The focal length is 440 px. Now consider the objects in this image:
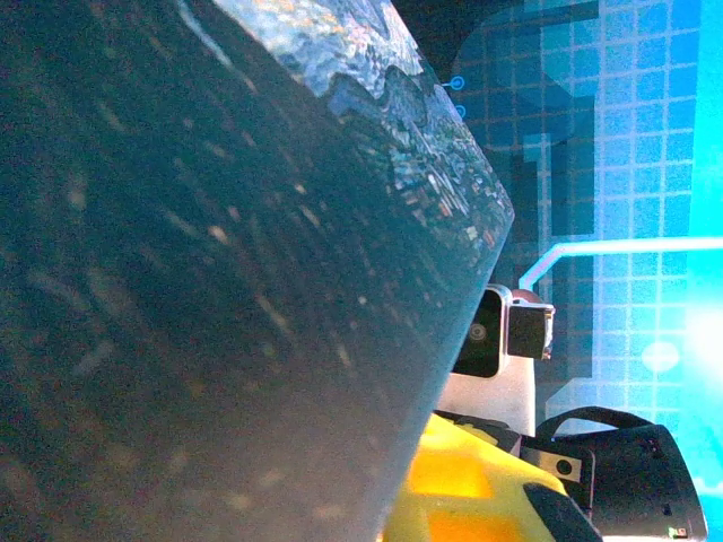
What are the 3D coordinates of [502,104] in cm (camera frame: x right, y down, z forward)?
(18.4, -21.7, 57.1)

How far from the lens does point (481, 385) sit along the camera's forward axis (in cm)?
19.9

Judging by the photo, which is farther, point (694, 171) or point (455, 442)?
point (694, 171)

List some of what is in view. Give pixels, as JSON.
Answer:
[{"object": "dark box", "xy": [226, 282]}]

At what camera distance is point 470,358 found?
20.2cm

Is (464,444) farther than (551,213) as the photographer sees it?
No

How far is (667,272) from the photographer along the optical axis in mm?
563

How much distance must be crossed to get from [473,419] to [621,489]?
4.12 inches

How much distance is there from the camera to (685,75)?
51.8cm

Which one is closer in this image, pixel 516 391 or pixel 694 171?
pixel 516 391

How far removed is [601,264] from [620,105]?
20.1cm

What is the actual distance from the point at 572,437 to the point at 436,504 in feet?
0.714

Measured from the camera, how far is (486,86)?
0.572 meters

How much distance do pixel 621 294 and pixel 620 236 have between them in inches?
3.05

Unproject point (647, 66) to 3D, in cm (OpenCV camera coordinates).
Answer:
(34.6, -24.7, 52.5)

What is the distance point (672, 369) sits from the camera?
0.585m

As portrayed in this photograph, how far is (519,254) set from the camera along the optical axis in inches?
23.74

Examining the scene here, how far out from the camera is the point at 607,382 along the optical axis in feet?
1.995
